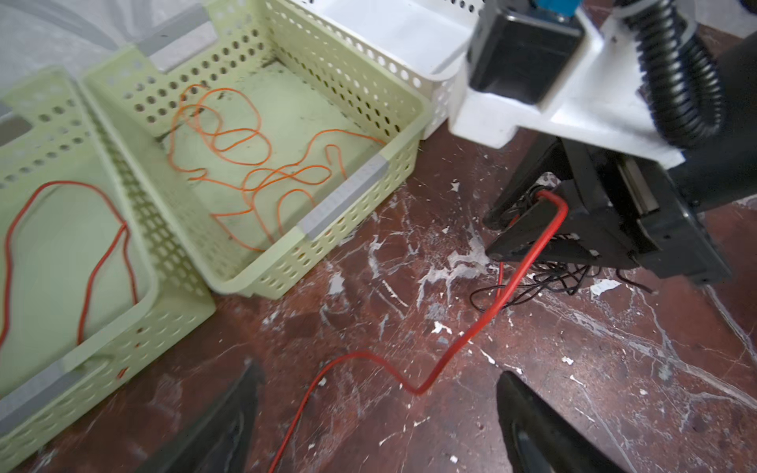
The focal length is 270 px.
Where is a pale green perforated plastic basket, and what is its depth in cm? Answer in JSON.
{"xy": [314, 86], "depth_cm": 34.5}
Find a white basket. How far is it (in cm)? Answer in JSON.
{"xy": [414, 35], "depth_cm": 37.6}
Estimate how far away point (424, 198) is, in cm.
28.2
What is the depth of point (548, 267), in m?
0.240
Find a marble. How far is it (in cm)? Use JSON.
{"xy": [642, 365], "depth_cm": 21.4}
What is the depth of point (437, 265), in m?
0.254
